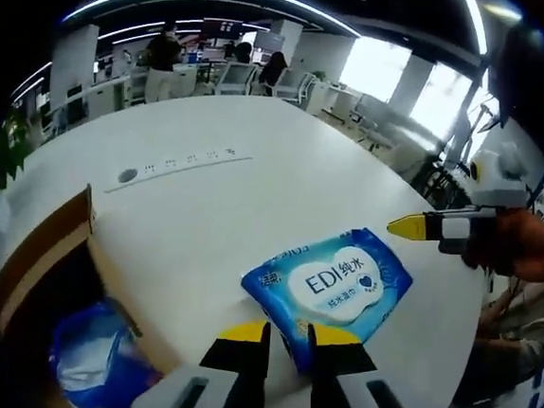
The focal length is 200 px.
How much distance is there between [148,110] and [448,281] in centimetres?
99.4

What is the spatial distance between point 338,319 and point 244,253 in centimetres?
13.1

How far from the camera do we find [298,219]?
0.29 meters

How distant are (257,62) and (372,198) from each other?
10.924 ft

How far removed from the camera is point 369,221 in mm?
323

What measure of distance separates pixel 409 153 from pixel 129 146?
2070mm

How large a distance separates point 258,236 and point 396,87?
14.401 ft

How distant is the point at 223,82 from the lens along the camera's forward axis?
1922 mm

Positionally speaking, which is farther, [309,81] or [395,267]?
[309,81]

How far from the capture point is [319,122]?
2.446 feet

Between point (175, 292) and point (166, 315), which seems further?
point (175, 292)

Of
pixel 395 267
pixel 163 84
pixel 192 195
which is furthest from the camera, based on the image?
pixel 163 84

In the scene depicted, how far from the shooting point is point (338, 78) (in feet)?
12.34

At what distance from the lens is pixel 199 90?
2.35 metres

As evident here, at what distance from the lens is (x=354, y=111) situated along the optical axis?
3.48 m

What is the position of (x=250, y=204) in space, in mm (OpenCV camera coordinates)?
(-32, 0, 295)

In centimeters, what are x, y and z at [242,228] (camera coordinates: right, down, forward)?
(-3.9, 3.1, 25.6)

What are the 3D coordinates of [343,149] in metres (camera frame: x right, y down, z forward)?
(0.214, -0.174, 0.570)

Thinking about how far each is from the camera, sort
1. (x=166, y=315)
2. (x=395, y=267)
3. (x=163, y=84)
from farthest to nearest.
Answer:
1. (x=163, y=84)
2. (x=395, y=267)
3. (x=166, y=315)

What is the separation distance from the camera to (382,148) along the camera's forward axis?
2283 mm

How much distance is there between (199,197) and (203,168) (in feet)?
0.27

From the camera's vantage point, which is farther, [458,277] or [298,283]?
[458,277]

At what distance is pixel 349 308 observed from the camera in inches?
5.89
